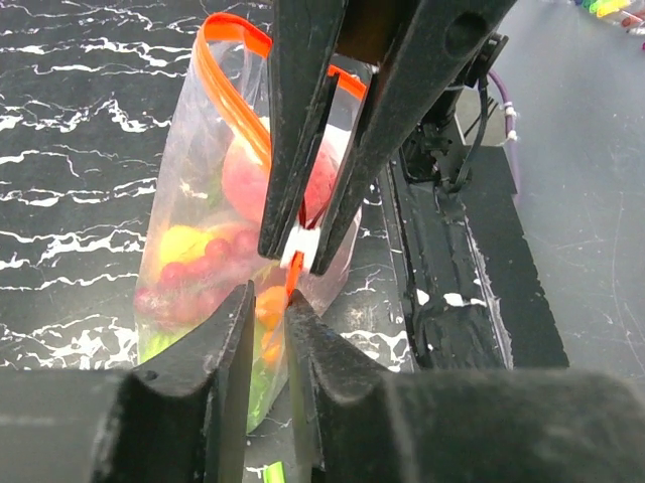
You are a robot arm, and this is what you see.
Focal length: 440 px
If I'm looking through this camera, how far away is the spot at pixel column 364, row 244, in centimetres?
Along the camera's viewing axis, the spot at pixel column 364, row 244 is 42.6 centimetres out.
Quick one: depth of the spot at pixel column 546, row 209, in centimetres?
The camera sees the spot at pixel column 546, row 209 at a depth of 47.1 centimetres.
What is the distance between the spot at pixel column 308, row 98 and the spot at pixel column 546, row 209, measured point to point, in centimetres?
The segment joining the spot at pixel column 308, row 98 and the spot at pixel column 546, row 209 has a length of 43.0 centimetres.
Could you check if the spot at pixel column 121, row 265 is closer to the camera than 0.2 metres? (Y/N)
N
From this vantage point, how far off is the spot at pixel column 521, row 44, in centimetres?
The distance between the lens and the spot at pixel column 521, row 44 is 60.3 centimetres.
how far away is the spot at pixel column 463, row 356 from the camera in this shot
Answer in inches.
The depth of the spot at pixel column 463, row 356 is 15.1 inches.
